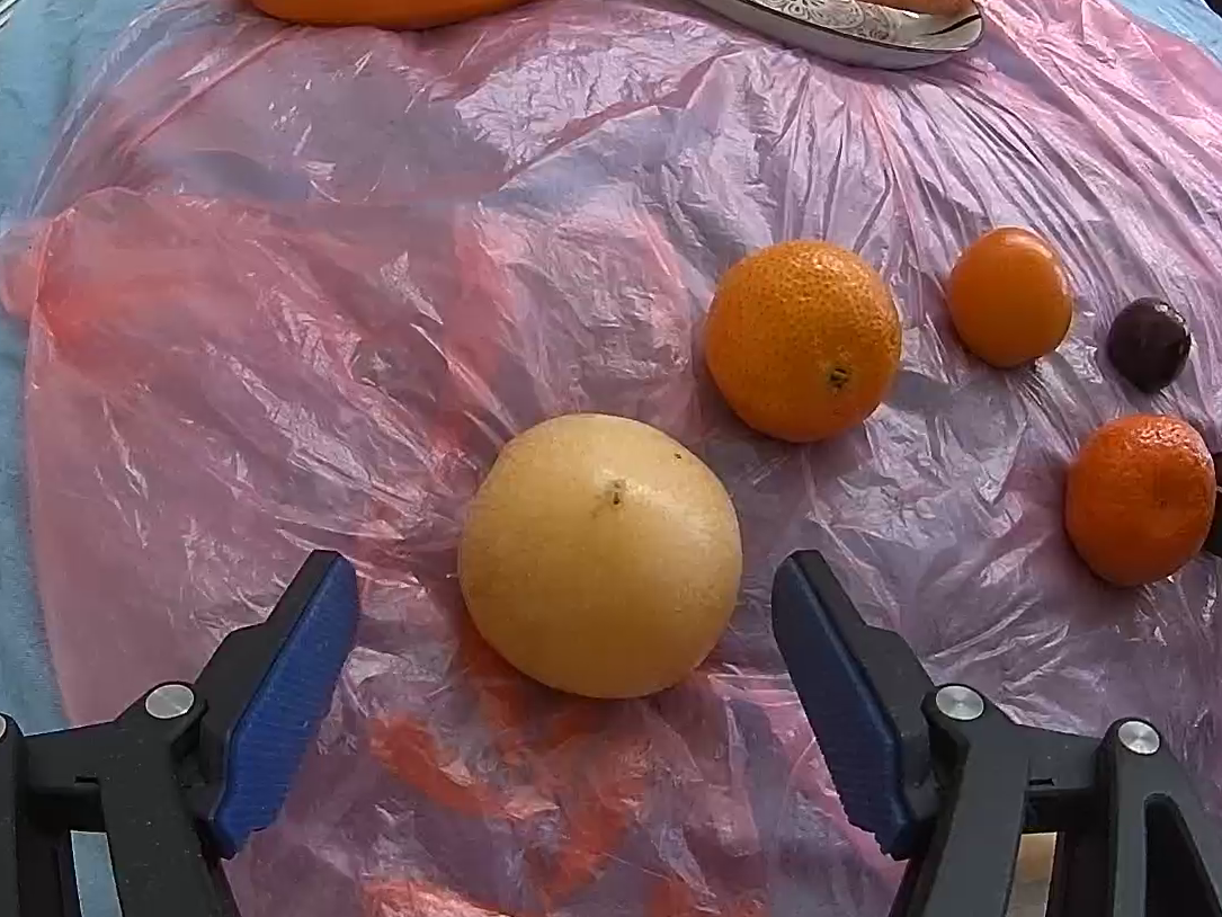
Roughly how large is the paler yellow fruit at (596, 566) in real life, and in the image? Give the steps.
Physical span ≈ 4.7 cm
Edge pixels: (531, 677), (672, 440)
Span in the image = √((672 − 531)² + (677 − 440)²) = 276 px
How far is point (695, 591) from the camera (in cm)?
10.8
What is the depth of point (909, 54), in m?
0.24
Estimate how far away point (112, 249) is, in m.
0.16
